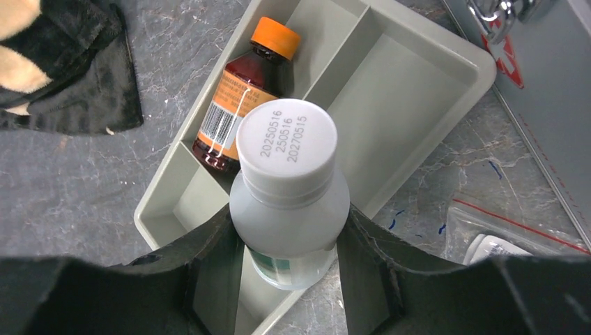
Prompt: Actual length of the orange cap, please. [centimetres] Roughly is fine. Digits only.
Response: 3

Prompt: Planning a pinch grasp: is the orange cap narrower than the 3.4 centimetres finger gap? Answer yes or no.
Response: Yes.

Prompt: Depth estimate for the grey divided tray, please. [centimetres] Roughly is fine. Digits only.
Response: 18

